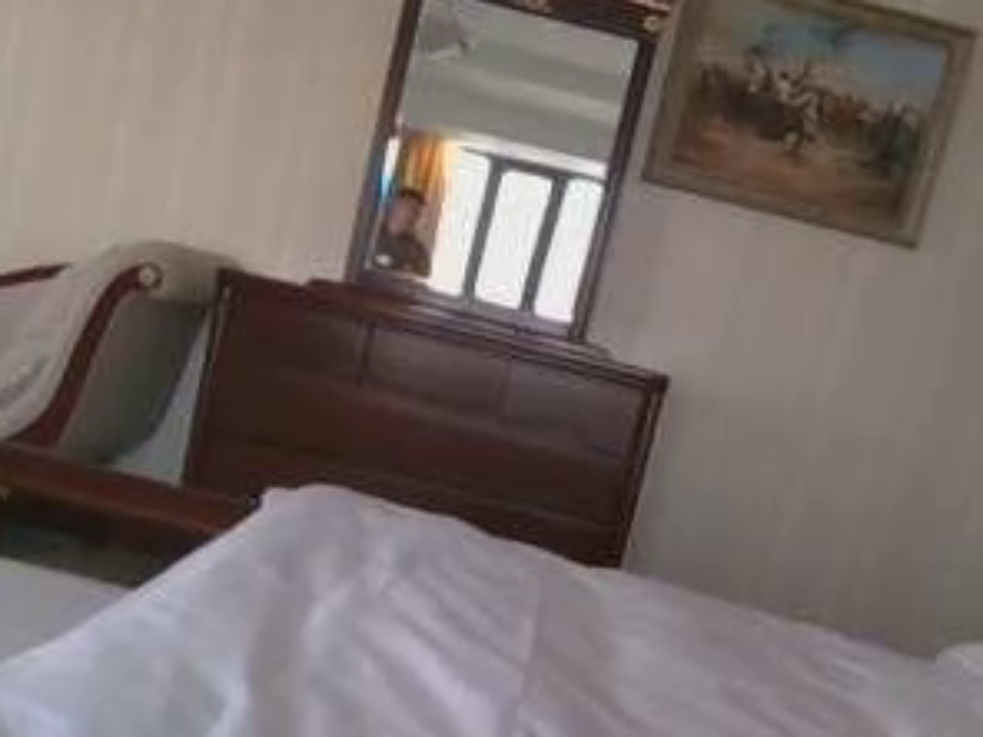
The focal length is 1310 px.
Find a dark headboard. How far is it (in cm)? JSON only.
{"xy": [443, 413], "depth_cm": 329.7}
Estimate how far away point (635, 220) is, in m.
3.668
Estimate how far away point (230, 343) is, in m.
3.272
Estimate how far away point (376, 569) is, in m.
1.461
